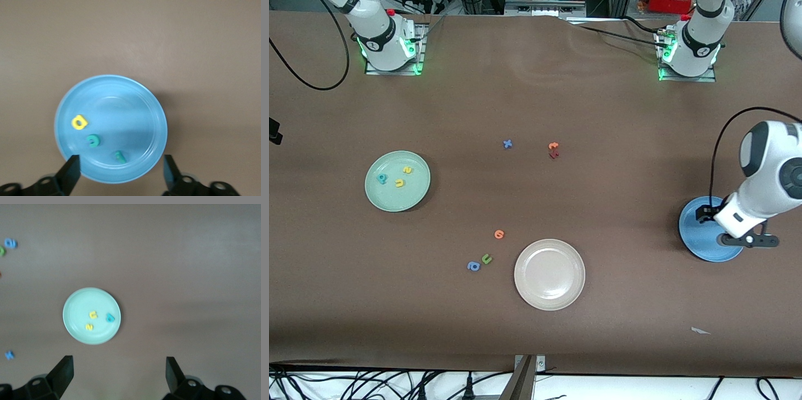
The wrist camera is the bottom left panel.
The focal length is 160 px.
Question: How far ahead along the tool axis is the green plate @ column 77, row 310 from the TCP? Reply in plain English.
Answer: Approximately 39.7 cm.

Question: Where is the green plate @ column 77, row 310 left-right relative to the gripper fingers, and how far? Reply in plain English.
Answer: Probably 17.6 cm left.

